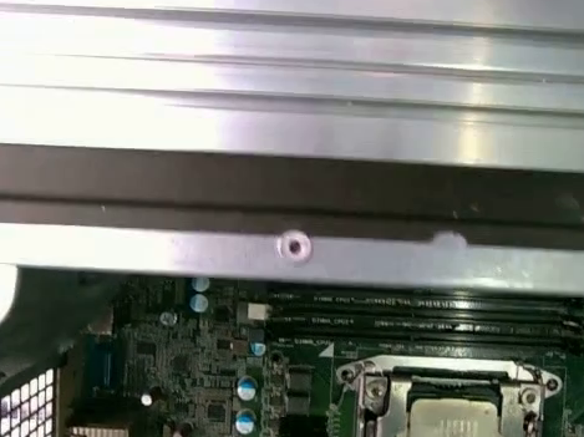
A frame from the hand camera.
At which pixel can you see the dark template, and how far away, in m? not in this picture
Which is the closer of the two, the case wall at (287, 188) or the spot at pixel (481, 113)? the case wall at (287, 188)
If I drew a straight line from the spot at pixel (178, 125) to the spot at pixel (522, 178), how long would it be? ~0.194 m
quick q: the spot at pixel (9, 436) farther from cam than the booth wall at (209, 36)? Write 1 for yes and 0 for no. no booth wall visible
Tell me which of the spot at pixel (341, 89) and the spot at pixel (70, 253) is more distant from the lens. the spot at pixel (341, 89)
